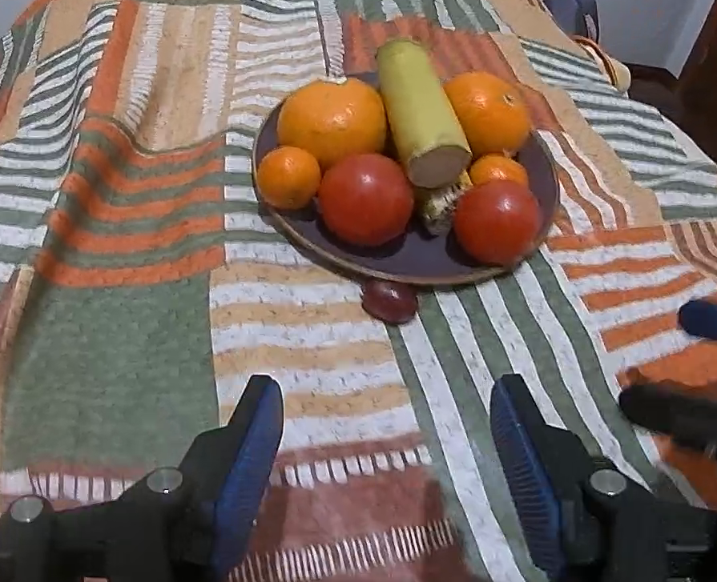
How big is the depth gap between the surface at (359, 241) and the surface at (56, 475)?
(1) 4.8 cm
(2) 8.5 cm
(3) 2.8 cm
2
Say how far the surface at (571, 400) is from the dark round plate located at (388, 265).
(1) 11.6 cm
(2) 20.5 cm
1
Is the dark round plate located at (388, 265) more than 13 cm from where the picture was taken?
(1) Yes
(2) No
1
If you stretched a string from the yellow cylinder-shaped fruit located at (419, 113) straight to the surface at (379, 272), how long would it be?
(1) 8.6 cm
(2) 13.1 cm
1
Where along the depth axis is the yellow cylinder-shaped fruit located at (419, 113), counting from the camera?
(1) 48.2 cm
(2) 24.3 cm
2
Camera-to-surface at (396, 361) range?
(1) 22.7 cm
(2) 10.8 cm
1
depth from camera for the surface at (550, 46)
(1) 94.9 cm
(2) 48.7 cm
2
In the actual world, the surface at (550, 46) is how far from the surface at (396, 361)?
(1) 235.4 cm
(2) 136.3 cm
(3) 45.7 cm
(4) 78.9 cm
3
